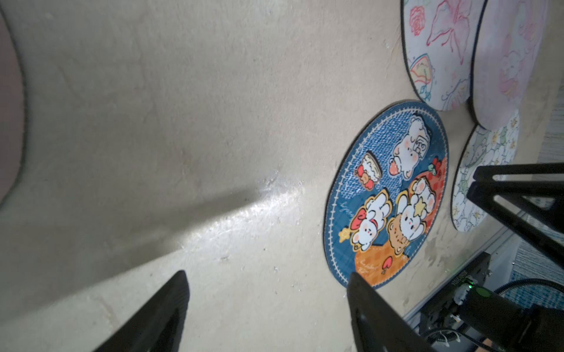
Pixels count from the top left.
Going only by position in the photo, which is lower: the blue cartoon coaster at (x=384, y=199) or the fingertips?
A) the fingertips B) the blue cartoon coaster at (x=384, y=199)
A)
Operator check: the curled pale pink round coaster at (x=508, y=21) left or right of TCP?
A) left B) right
B)
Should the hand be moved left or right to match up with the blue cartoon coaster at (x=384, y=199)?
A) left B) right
B)
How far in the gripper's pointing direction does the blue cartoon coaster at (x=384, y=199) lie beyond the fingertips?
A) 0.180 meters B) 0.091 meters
B)
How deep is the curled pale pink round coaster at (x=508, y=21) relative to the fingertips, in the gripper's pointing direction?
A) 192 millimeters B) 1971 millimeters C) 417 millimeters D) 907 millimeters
A)
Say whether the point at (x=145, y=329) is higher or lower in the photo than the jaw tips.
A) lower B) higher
A)
